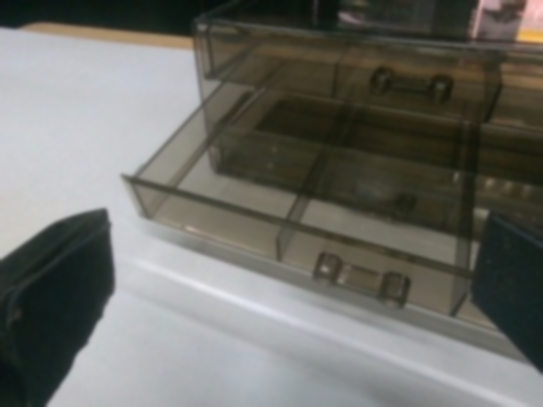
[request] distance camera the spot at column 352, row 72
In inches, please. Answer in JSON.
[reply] {"answer_in": 7.1}
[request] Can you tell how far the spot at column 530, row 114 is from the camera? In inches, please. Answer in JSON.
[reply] {"answer_in": 6.5}
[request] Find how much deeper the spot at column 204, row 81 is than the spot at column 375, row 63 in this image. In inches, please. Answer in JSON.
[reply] {"answer_in": 1.6}
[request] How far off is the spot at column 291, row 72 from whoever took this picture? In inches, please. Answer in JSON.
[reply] {"answer_in": 7.6}
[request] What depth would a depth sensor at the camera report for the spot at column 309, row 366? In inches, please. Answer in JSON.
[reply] {"answer_in": 6.4}
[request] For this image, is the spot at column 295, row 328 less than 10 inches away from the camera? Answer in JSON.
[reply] {"answer": true}
